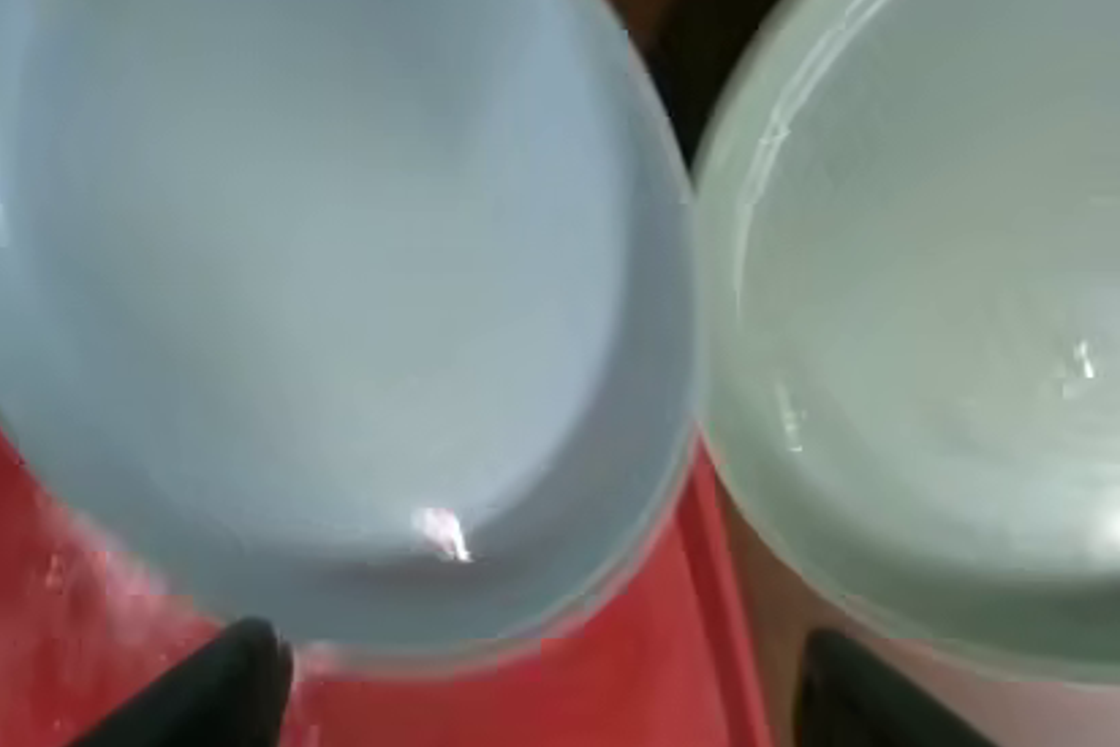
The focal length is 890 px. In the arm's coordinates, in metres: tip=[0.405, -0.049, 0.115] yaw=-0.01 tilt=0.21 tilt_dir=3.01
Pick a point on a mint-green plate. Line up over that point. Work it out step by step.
Mint-green plate: pixel (1086, 264)
Spot straight below the gripper: (640, 301)
Offset right in the image ≈ 0.091 m
Offset up in the image ≈ 0.013 m
Image right, in the arm's axes = (cos(yaw), sin(yaw)) = (cos(-0.01), sin(-0.01)) = (1.000, -0.010)
Image up, in the arm's axes = (-sin(yaw), cos(yaw)) = (0.010, 1.000)
Move = offset right × image right + offset up × image up = 0.091 × (1.000, -0.010) + 0.013 × (0.010, 1.000) = (0.091, 0.012) m
New position = tip + move = (0.405, -0.049) + (0.091, 0.012) = (0.496, -0.037) m
Distance to move = √(0.091² + 0.012²) = 0.092 m
Already lined up (within 0.02 m)? 0.092 ≥ 0.02, so no
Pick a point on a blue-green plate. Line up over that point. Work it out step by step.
Blue-green plate: pixel (273, 264)
Spot straight below the gripper: (640, 301)
Offset right in the image ≈ -0.092 m
Offset up in the image ≈ 0.000 m
Image right, in the arm's axes = (cos(yaw), sin(yaw)) = (cos(-0.01), sin(-0.01)) = (1.000, -0.010)
Image up, in the arm's axes = (-sin(yaw), cos(yaw)) = (0.010, 1.000)
Move = offset right × image right + offset up × image up = -0.092 × (1.000, -0.010) + 0.000 × (0.010, 1.000) = (-0.092, 0.001) m
New position = tip + move = (0.405, -0.049) + (-0.092, 0.001) = (0.313, -0.048) m
Distance to move = √((-0.092)² + 0.001²) = 0.092 m
Already lined up (within 0.02 m)? 0.092 ≥ 0.02, so no
